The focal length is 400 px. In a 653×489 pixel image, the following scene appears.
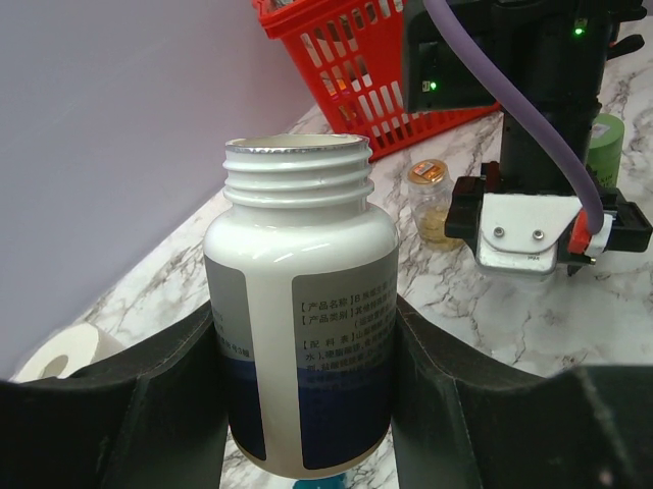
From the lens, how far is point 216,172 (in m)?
0.72

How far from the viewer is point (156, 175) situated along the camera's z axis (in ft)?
2.12

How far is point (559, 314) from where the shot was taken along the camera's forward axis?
345 millimetres

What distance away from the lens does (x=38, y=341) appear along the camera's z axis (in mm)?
601

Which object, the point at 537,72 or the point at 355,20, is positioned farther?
the point at 355,20

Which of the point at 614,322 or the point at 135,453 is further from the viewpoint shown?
the point at 614,322

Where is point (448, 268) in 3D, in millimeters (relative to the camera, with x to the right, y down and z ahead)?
(125, 20, 420)

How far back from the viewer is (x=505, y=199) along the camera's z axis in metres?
0.22

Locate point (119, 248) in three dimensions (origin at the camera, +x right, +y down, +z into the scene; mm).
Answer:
(-338, -2, 642)

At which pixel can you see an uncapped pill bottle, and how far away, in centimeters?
(296, 255), 8.3 centimeters

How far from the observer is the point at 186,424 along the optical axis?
90mm

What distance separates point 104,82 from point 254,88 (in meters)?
0.25

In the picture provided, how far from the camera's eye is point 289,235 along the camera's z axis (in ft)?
0.28

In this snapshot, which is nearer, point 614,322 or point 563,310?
point 614,322

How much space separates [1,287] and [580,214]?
68.3cm

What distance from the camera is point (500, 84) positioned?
0.17 metres

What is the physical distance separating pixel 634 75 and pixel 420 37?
448 mm

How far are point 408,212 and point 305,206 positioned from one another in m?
0.43
